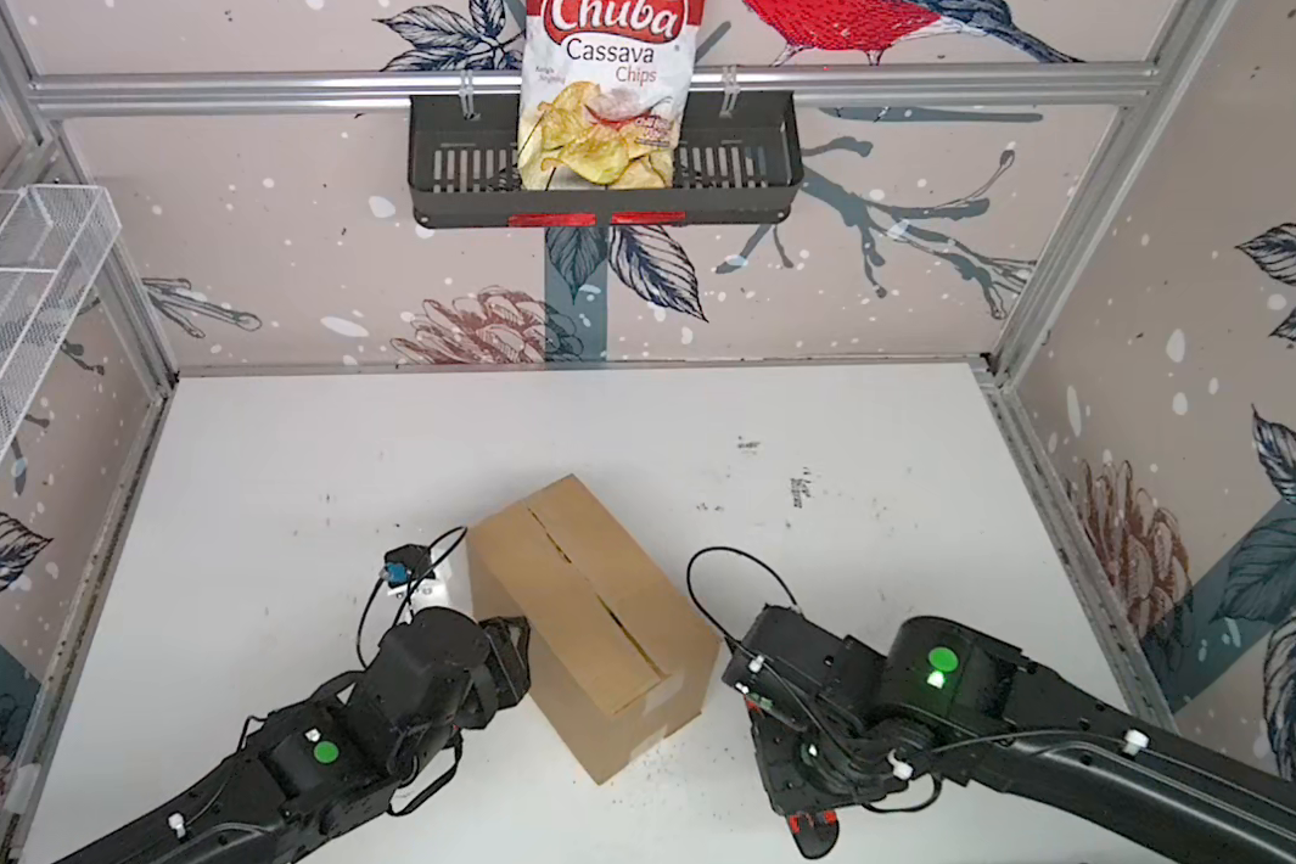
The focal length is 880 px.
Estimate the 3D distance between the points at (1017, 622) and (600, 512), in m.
0.499
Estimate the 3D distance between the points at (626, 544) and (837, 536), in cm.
34.5
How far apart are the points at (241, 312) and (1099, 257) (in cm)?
110.7
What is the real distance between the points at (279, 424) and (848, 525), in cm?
74.5
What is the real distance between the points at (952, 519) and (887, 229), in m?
0.373
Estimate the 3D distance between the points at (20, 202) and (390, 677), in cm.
67.1
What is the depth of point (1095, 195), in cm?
104.6
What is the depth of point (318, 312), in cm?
122.3
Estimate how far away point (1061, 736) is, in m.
0.466
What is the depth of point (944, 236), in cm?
113.1
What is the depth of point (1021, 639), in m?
0.972
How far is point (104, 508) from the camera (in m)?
1.147
